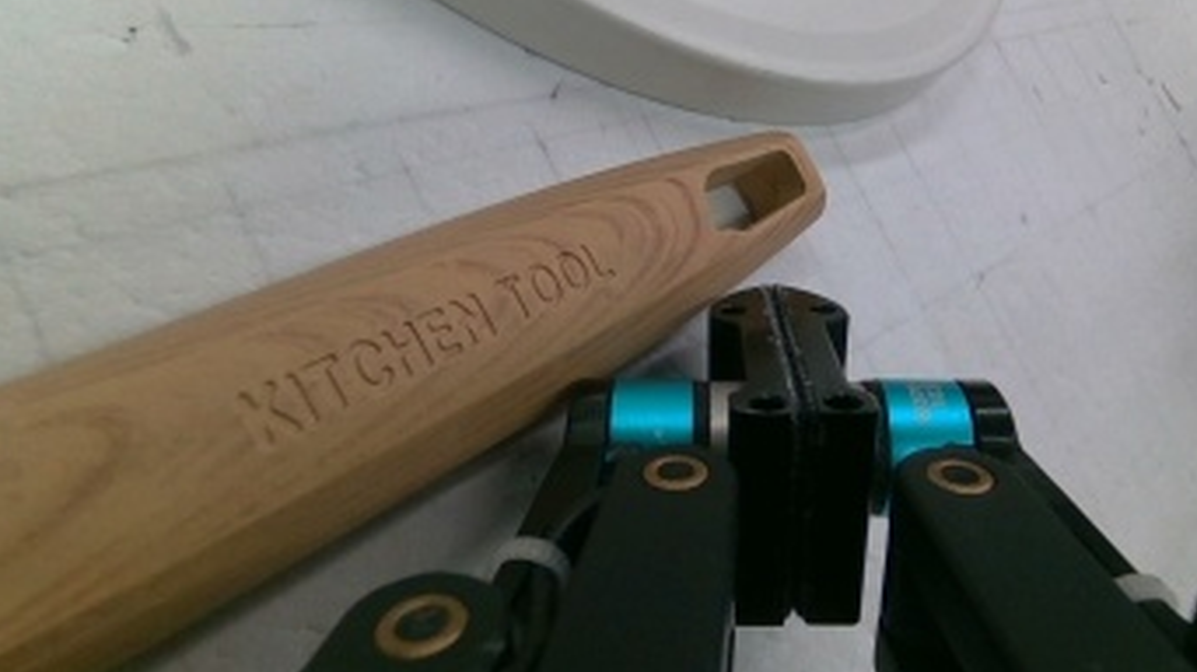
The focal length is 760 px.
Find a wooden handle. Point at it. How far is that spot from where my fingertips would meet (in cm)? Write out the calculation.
Where the fingertips would meet: at (761, 371), depth ~ 11.4 cm
Wooden handle: at (183, 456), depth ~ 6.2 cm
Forward = object depth - fingertip depth = 6.2 - 11.4 = -5.2 cm
Right of the fingertips ~ -5.2 cm
Down from the fingertips ~ 0.4 cm
Straight-line distance = sqrt(forward**2 + right**2 + down**2) = sqrt((-5.2)**2 + (-5.2)**2 + 0.4**2) = 7.4 cm
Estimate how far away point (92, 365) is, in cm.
6.3
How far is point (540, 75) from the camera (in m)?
0.112
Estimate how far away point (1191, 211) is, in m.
0.225
